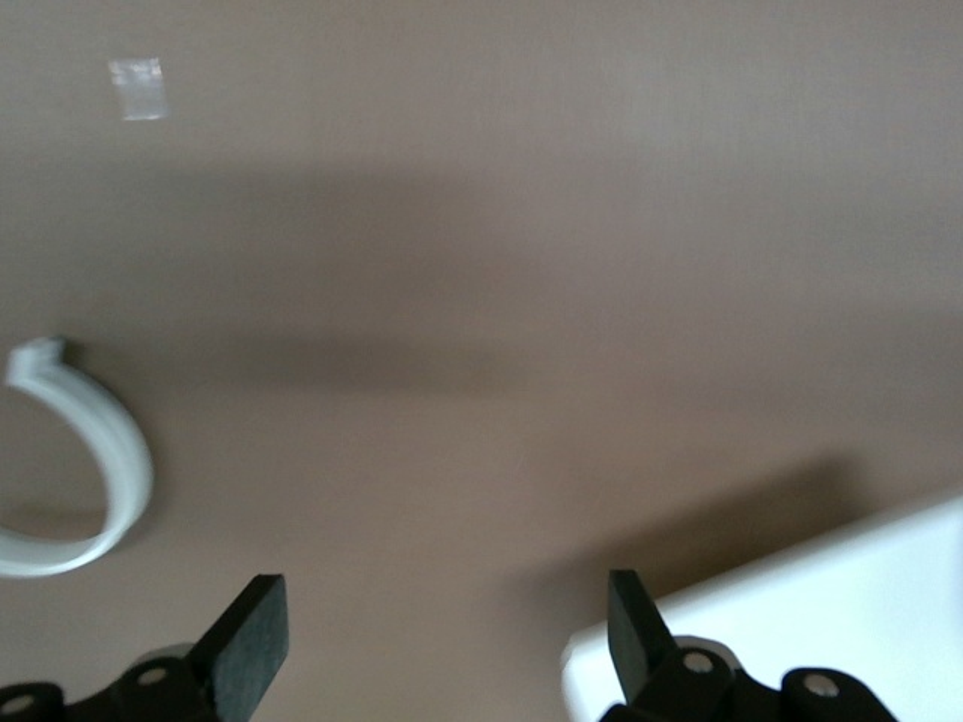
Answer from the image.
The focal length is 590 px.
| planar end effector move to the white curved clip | 267 millimeters left, 42 millimeters up |
